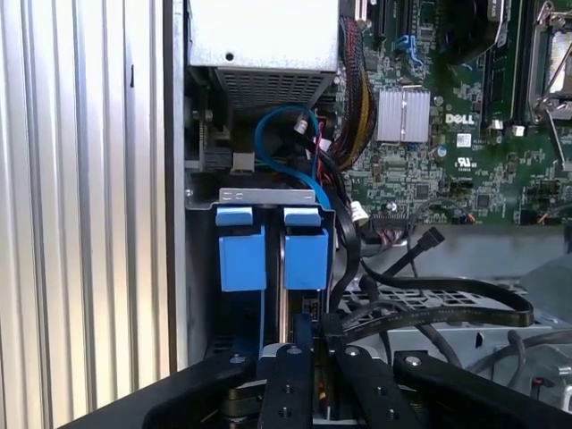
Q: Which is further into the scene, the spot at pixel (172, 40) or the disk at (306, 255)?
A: disk at (306, 255)
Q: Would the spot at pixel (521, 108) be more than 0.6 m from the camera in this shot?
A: no
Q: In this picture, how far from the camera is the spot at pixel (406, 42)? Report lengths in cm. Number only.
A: 27.8
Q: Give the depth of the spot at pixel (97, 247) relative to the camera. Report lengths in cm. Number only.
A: 30.7
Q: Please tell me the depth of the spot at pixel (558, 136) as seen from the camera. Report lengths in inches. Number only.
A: 12.4
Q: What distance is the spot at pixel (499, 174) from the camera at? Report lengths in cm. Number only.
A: 31.5
